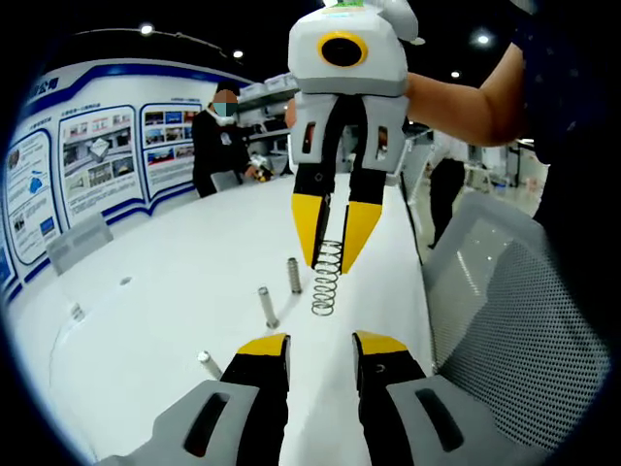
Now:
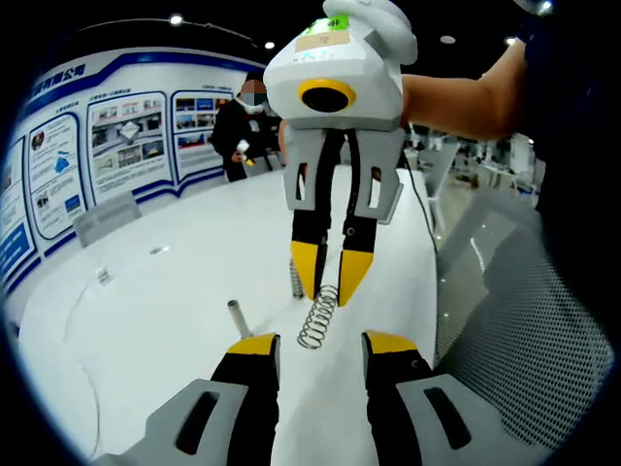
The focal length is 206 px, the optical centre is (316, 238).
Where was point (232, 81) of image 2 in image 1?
[201, 92]
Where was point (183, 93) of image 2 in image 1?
[152, 106]
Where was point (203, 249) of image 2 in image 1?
[174, 277]
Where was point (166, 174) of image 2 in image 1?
[137, 192]
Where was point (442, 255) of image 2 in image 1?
[429, 268]
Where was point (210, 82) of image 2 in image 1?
[178, 94]
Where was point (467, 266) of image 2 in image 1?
[456, 280]
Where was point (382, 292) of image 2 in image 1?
[370, 316]
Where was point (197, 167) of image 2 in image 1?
[167, 183]
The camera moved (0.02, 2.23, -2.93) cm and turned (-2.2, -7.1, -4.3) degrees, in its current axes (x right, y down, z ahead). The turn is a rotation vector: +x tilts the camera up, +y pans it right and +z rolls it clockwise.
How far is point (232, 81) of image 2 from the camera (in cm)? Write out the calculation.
Match in image 1: (201, 92)
Lens distortion: too large to triangulate
Depth ≈ 209.4 cm
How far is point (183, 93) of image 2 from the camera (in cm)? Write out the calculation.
Match in image 1: (152, 106)
Lens distortion: too large to triangulate
Depth ≈ 157.3 cm
